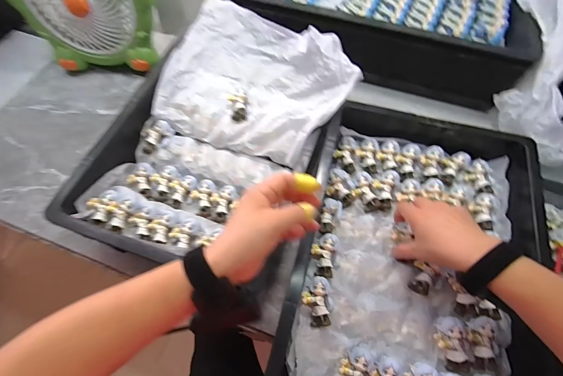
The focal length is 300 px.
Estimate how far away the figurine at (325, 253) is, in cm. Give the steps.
Edges: (326, 233), (324, 277)
Actual span ≈ 6.4 cm
Apparent span = √((326 − 324)² + (277 − 233)²) = 44 px
Distance from the camera = focal length × actual span / apparent span = 300 × 6.4 / 44 = 43.6 cm
